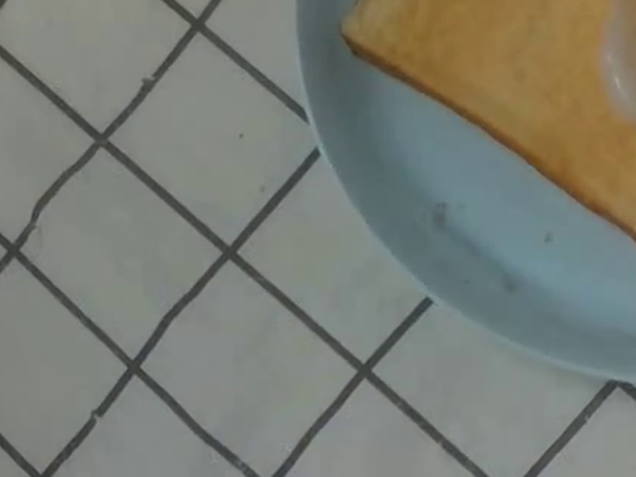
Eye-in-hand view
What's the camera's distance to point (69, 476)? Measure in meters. About 0.360 meters
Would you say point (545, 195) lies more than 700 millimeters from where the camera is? No
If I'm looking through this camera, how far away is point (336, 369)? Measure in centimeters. About 34.7 centimeters
